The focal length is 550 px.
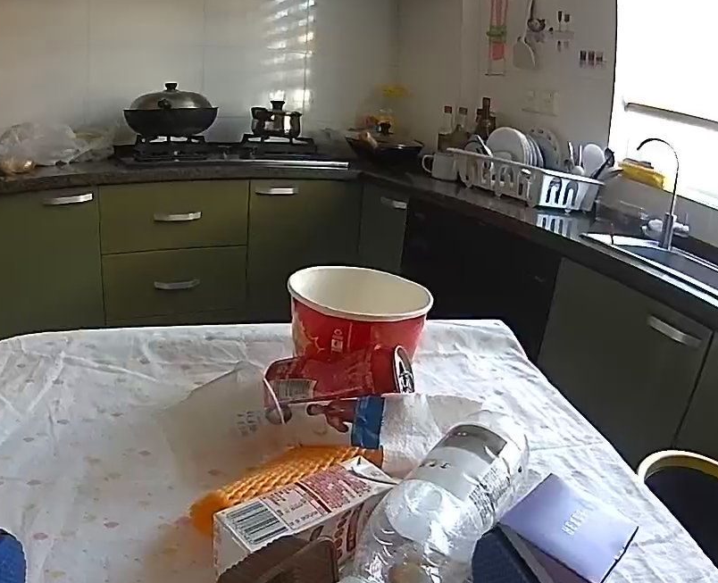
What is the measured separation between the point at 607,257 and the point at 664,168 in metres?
0.656

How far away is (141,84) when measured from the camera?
6.115 feet

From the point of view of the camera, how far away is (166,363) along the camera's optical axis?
519 millimetres

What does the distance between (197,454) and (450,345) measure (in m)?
0.352

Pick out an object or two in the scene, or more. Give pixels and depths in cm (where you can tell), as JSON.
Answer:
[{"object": "orange wrapper", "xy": [271, 478], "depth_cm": 32.9}, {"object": "clear plastic bottle", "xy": [434, 528]}, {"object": "red paper bowl", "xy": [356, 320], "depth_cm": 44.1}, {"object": "crushed red can", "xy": [339, 378], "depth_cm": 40.4}, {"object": "small carton", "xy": [291, 516], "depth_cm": 28.1}, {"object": "purple box", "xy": [571, 528], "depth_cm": 29.6}]

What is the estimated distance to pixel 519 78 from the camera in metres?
1.878

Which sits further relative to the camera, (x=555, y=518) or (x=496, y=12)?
(x=496, y=12)

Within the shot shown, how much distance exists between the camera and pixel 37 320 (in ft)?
4.804

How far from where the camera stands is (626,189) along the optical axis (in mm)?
1539

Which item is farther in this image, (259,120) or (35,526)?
(259,120)

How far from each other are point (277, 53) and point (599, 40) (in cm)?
123.7

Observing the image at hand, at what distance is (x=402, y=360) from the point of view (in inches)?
16.35

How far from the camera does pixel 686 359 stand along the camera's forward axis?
0.885 metres

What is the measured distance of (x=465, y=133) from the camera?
76.10 inches

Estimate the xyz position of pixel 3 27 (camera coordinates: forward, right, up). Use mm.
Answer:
(1544, -1206, 1048)

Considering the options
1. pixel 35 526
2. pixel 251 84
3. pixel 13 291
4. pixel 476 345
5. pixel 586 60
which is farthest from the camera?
pixel 251 84

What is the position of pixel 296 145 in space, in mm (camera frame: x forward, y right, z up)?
(1968, -212, 540)

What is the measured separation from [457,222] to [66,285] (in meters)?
1.142
